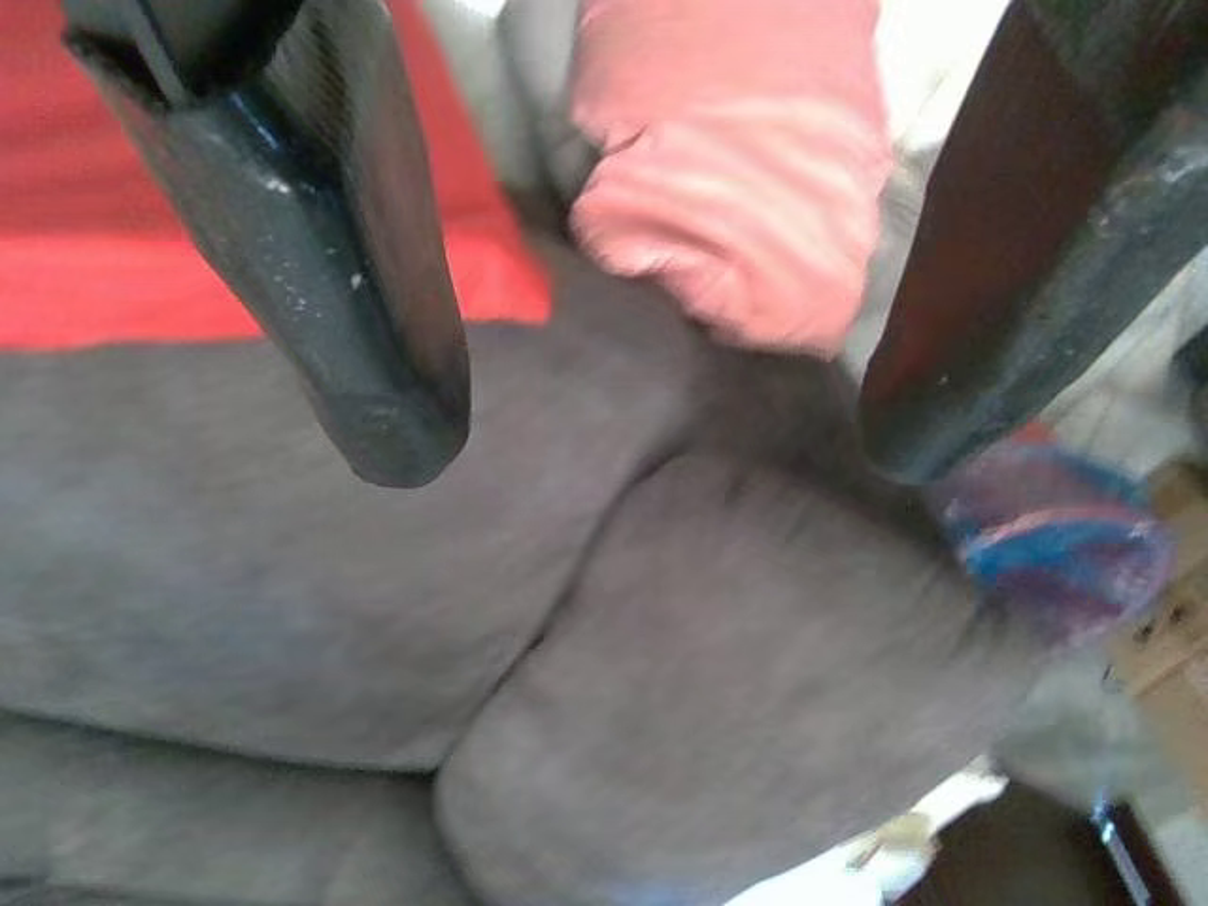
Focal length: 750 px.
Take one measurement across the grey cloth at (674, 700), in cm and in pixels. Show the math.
Actual size ≈ 25.1 cm
Endpoints: (555, 619), (864, 830)
Apparent size = √((864 − 555)² + (830 − 619)²) = 374 px
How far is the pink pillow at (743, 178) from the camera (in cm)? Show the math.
Actual size ≈ 23.8 cm
Endpoints: (591, 178), (886, 178)
Apparent size = 886 − 591 = 295 px
Depth = focal length × actual size / apparent size = 750 × 23.8 / 295 = 60.5 cm
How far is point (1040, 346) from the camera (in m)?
0.065
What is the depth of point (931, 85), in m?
0.727
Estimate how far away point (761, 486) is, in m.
0.440
